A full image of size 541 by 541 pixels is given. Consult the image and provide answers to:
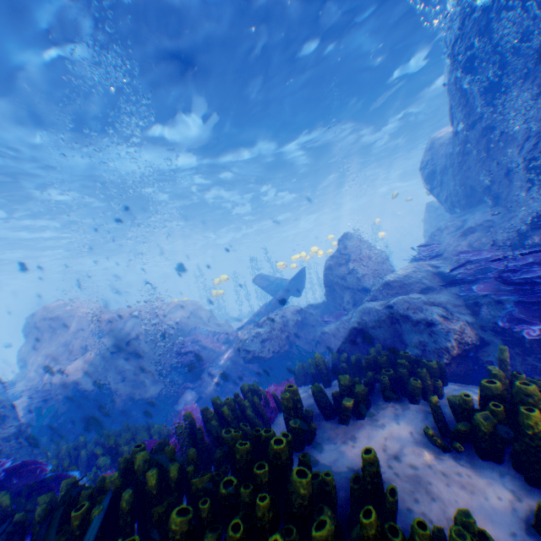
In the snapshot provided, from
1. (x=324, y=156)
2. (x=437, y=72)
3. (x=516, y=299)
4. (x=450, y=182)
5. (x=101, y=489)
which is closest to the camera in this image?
(x=101, y=489)

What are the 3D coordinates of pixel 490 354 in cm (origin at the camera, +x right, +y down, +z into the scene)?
(399, 152, 490)

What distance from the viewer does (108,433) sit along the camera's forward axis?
623cm

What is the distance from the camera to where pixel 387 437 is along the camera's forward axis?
10.9 feet

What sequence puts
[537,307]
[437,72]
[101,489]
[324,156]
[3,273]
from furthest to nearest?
1. [3,273]
2. [324,156]
3. [437,72]
4. [537,307]
5. [101,489]

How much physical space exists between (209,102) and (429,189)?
10934mm

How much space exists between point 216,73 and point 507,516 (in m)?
14.2

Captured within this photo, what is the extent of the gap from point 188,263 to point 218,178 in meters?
45.7

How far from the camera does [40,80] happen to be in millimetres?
9742

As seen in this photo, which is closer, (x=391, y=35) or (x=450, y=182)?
(x=450, y=182)

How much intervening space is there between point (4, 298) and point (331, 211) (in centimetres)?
6597

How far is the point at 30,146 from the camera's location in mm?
12969

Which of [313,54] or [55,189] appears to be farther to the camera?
[55,189]

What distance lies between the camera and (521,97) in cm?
651

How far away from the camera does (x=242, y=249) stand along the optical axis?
6212cm

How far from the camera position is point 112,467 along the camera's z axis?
4.69 m

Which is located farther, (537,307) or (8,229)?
(8,229)

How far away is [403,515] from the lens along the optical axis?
7.86ft

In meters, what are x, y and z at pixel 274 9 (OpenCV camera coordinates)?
(0.13, -8.80, 9.13)

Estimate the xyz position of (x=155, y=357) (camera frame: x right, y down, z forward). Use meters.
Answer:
(-5.24, 4.00, 12.37)

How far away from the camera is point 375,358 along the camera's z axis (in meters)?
4.80

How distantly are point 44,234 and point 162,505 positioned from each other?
1196 inches

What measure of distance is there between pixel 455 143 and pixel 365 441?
33.5ft
